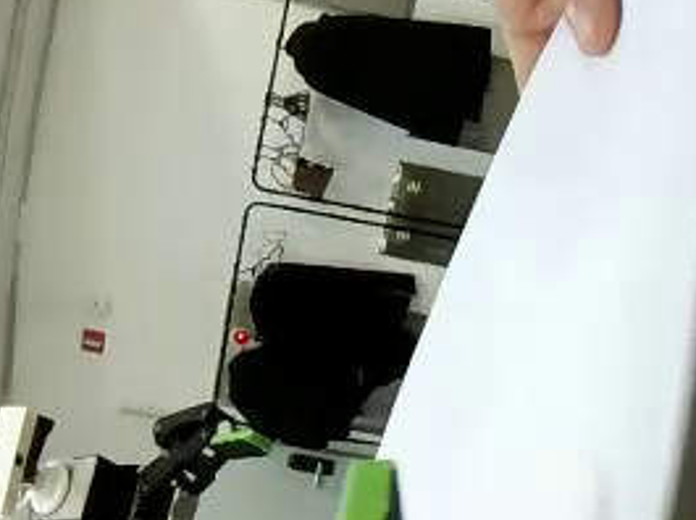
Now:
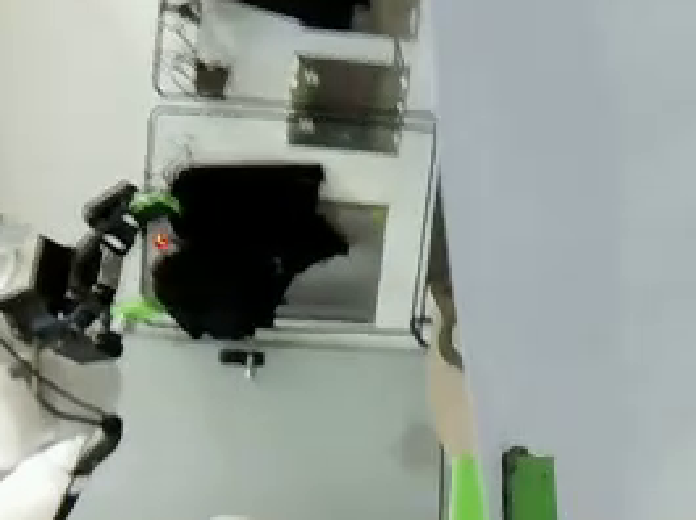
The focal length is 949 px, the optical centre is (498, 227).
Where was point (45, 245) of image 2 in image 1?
[103, 466]
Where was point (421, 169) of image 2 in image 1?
hidden
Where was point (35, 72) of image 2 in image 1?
[130, 148]
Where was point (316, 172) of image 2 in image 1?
[409, 284]
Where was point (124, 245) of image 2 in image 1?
[200, 487]
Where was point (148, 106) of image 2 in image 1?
[244, 199]
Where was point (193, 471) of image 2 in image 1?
out of view
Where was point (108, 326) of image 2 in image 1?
out of view
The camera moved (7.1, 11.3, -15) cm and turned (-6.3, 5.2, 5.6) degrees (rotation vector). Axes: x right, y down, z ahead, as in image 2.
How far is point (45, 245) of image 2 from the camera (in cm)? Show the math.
In image 1: (103, 466)
Lens distortion: too large to triangulate
Depth by eye ≈ 72.0 cm
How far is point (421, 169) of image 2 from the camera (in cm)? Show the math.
In image 1: hidden, so can't triangulate
Depth by eye ≈ 472.3 cm
